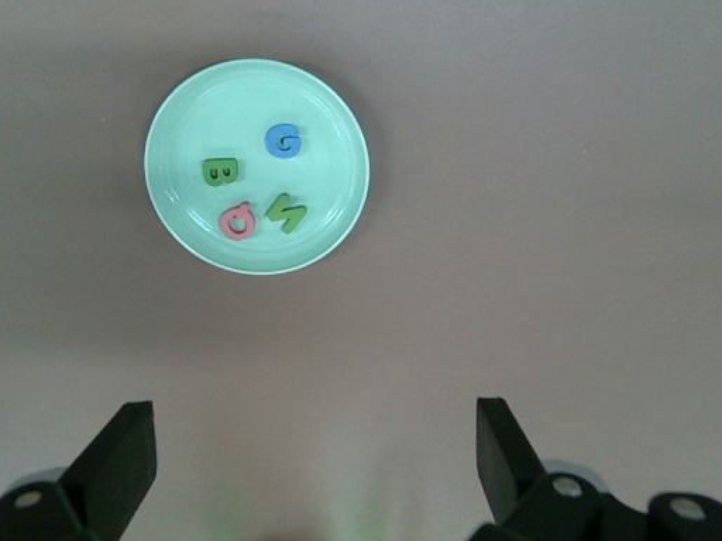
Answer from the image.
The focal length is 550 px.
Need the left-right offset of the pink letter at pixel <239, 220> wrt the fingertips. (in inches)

left by 3.6 in

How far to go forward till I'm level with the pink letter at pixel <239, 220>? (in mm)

358 mm

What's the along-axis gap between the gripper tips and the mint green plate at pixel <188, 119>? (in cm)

33.7 cm

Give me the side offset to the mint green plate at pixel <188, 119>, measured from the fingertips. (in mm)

left by 132 mm

